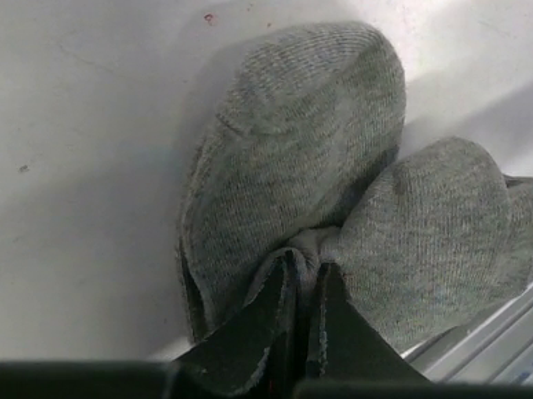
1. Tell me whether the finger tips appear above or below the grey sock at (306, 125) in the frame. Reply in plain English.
In the frame, the finger tips are below the grey sock at (306, 125).
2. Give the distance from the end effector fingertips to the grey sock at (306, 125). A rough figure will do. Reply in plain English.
Looks like 4 cm.
